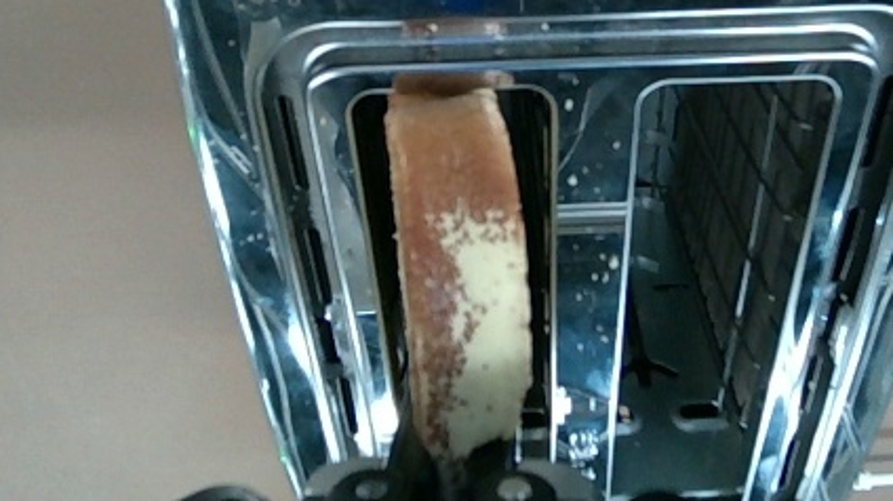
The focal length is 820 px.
(1) Judging by the image, how wide do you think the bread is, in centimetres?
Solution: 1.9 cm
(2) What's the biggest dimension of the bread, in centimetres?
Solution: 6.1 cm
(3) What depth would a depth sensor at the camera report for the bread, in centimetres?
Solution: 11.8 cm
